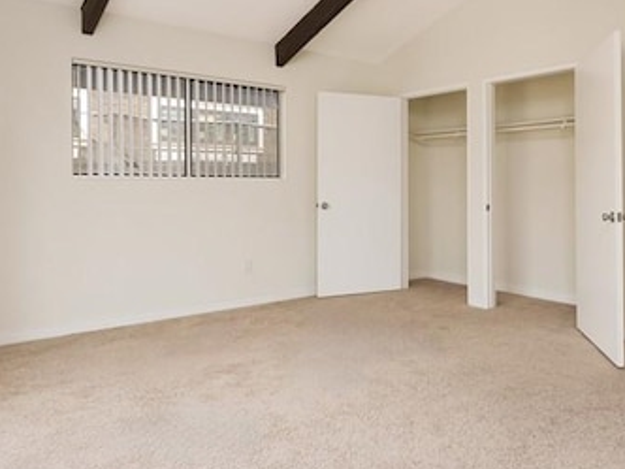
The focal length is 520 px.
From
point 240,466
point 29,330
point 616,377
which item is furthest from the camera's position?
point 29,330

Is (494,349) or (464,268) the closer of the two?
(494,349)

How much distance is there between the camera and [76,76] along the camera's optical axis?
3968 millimetres

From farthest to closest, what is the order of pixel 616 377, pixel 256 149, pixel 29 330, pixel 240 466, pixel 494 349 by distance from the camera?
pixel 256 149
pixel 29 330
pixel 494 349
pixel 616 377
pixel 240 466

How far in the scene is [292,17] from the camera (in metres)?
4.29

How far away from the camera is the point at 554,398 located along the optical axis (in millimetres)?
2471

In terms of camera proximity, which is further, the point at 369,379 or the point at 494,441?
the point at 369,379

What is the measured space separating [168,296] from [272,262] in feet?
2.99

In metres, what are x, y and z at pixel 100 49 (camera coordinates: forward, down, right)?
(3.97, -1.37, -1.52)

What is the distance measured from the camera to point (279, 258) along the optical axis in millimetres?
4841

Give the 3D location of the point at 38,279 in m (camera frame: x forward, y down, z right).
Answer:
(3.90, 0.28, -1.82)

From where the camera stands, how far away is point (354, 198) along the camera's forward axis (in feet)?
16.2

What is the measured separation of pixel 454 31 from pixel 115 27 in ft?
9.09

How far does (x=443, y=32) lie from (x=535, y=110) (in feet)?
3.67

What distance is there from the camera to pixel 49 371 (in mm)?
3243

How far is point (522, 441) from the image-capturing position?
6.83ft

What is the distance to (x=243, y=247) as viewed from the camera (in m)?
4.66

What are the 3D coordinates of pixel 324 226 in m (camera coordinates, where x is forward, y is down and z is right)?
(4.89, -0.09, 0.15)

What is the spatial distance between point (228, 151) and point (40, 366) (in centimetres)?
213

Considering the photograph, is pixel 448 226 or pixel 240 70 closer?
pixel 240 70

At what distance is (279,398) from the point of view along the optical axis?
269 cm

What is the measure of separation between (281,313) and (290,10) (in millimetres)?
2477

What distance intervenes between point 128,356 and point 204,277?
1134 mm
